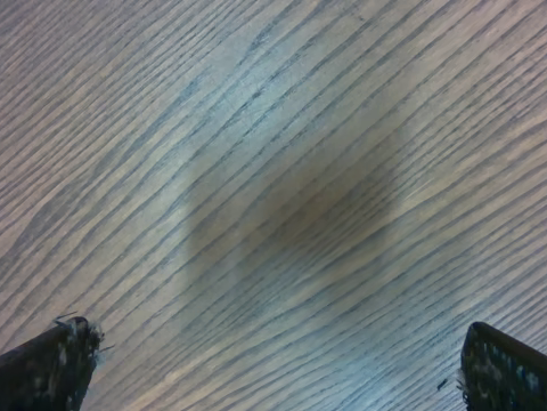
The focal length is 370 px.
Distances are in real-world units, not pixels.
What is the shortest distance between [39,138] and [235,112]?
108 mm

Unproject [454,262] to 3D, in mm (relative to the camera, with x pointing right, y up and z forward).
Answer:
(99, -31, 199)

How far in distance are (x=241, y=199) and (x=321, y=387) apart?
0.391 ft

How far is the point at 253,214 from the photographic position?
20.2 centimetres

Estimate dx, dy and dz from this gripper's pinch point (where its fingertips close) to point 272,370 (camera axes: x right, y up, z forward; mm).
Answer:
(-3, -61, 119)

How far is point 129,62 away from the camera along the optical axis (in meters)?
0.194

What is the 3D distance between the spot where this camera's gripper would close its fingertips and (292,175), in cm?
11.5

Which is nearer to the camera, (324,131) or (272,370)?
(324,131)

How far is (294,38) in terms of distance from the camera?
0.617ft

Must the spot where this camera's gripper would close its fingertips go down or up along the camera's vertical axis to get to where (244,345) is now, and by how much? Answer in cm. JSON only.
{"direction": "down", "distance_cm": 4.6}

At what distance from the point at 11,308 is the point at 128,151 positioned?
0.382 ft

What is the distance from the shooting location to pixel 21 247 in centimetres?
21.2

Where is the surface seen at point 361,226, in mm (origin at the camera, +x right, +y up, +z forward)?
(48, -11, 199)

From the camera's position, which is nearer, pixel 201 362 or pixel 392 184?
pixel 392 184

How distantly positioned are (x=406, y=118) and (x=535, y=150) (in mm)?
70

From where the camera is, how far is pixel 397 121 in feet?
0.625

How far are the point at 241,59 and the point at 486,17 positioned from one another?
12.6 cm

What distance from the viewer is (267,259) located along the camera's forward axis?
0.205m

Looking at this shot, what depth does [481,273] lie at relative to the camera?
0.199 meters

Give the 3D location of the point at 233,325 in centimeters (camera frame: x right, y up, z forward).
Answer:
(-2.3, -6.8, 21.2)

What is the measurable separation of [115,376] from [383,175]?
0.633ft

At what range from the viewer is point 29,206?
20.8 centimetres

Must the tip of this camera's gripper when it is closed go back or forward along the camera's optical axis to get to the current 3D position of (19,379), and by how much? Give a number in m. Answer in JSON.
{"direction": "back", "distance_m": 0.027}

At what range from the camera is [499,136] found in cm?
18.8
